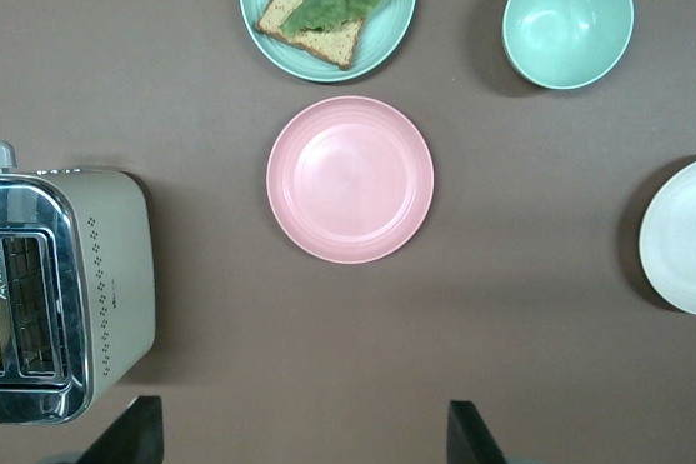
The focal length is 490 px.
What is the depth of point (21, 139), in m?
0.604
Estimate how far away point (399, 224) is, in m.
0.595
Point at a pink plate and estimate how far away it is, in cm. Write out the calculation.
Position in the image: (350, 163)
Opposite edges: (350, 96), (350, 263)
Apparent span = 263 - 96 = 167 px
Real span ~ 20.0 cm
Distance = focal length * real span / apparent span = 490 * 20.0 / 167 = 58.7 cm
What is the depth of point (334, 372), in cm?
64.2
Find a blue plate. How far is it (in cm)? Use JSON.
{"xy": [389, 20], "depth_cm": 55.0}
